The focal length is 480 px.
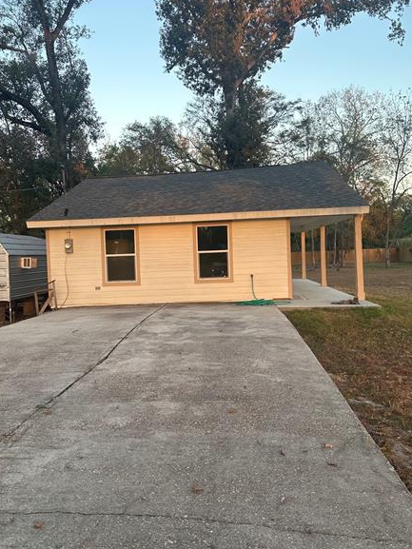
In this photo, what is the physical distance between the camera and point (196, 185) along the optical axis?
1369 cm

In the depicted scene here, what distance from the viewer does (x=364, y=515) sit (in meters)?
2.49

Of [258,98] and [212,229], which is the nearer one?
[212,229]

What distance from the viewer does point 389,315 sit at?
33.7 ft

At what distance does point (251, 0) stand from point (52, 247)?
65.6 feet

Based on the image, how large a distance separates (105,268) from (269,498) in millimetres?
9618

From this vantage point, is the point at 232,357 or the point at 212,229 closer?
the point at 232,357

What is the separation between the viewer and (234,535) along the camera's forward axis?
2.26 metres

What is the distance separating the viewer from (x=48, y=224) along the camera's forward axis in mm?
11339

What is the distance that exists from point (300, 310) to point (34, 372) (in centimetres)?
643

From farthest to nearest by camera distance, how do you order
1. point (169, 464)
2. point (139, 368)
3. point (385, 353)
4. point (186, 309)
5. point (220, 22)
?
1. point (220, 22)
2. point (186, 309)
3. point (385, 353)
4. point (139, 368)
5. point (169, 464)

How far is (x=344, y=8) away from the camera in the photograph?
2666cm

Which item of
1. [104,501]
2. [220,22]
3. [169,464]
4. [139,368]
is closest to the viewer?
[104,501]

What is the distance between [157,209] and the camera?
1164 cm

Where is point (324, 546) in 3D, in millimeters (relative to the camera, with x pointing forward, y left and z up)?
(2205, -530, -1216)

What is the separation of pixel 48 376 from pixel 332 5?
90.9ft

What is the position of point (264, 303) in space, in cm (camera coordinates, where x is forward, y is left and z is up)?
(1109, -132, -67)

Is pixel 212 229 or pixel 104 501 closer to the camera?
pixel 104 501

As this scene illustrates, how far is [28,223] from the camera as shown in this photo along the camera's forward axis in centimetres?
1132

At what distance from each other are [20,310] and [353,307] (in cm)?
895

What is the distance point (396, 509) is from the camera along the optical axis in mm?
2566

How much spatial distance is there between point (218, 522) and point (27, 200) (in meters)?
22.7

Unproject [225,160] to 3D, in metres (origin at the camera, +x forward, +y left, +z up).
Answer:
(25.36, -0.99, 5.99)
